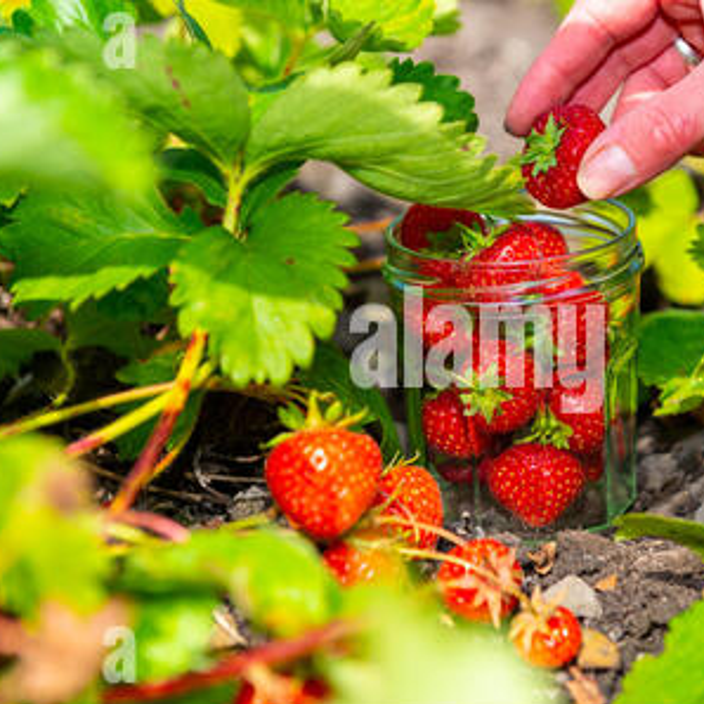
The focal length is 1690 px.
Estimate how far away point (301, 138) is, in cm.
48.7
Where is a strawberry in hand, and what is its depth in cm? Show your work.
Location: (558, 154)
Edges: (544, 204), (575, 105)
Span in pixels = sqrt((575 - 544)^2 + (204 - 105)^2) = 104 px
Physical span ≈ 3.5 cm
Distance from the camera = focal length * physical span / span in pixels = 1690 * 3.5 / 104 = 56.9 cm
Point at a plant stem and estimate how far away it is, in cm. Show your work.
Location: (230, 667)
Edges: (105, 702), (353, 629)
Span in pixels = sqrt((353 - 105)^2 + (702 - 629)^2) = 259 px
Physical span ≈ 6.2 cm
Distance from the camera = focal length * physical span / span in pixels = 1690 * 6.2 / 259 = 40.5 cm
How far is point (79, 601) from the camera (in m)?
0.369
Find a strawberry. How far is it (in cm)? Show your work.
Location: (324, 476)
Edges: (313, 395), (324, 539)
Span in pixels = sqrt((324 - 313)^2 + (539 - 395)^2) = 144 px
Physical span ≈ 4.1 cm
Distance from the camera = focal length * physical span / span in pixels = 1690 * 4.1 / 144 = 48.1 cm
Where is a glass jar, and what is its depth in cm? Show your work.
Location: (525, 372)
Edges: (523, 535), (528, 216)
Span in pixels = sqrt((528 - 523)^2 + (535 - 216)^2) = 319 px
Physical span ≈ 10.9 cm
Distance from the camera = focal length * physical span / span in pixels = 1690 * 10.9 / 319 = 57.7 cm
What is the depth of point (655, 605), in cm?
51.0
